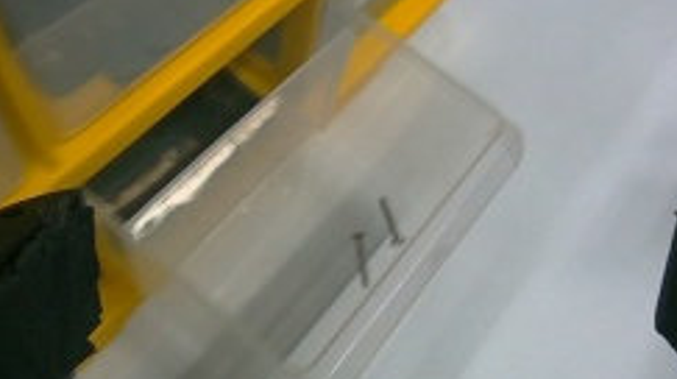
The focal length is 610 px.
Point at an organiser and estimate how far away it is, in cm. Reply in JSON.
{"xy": [293, 238], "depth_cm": 29.4}
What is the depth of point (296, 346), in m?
0.271
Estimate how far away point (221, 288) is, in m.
0.277
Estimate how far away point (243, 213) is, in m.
0.294
